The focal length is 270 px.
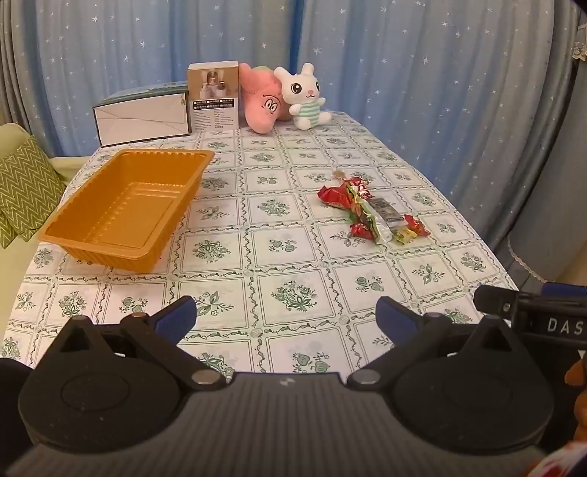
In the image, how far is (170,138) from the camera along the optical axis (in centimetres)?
66.1

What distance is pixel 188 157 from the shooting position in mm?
470

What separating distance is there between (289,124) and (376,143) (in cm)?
25.5

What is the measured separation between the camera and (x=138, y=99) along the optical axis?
0.578m

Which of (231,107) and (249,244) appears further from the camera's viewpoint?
(231,107)

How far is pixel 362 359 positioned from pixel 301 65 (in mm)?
872

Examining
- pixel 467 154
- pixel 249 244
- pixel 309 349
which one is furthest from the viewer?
pixel 467 154

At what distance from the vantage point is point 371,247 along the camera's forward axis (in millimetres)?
400

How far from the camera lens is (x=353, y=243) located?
1.327 feet

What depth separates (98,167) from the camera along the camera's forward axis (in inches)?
21.28

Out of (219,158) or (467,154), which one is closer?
(219,158)

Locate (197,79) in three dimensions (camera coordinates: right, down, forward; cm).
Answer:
(-23.0, -39.5, 60.2)

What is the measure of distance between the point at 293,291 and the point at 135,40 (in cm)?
106.4

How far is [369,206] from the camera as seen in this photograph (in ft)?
1.374

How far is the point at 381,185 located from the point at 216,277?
15.00 inches

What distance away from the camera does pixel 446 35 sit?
665mm

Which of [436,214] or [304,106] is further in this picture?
[304,106]

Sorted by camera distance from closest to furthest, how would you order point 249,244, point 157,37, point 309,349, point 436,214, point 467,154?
point 309,349 < point 249,244 < point 436,214 < point 157,37 < point 467,154

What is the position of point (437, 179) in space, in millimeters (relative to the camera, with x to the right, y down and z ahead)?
(722, -253, 1150)

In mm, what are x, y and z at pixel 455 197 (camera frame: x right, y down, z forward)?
(842, -171, 1170)

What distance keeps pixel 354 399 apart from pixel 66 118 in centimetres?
153.3

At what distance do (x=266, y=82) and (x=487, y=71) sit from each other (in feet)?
2.960

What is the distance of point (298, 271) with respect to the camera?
14.15 inches
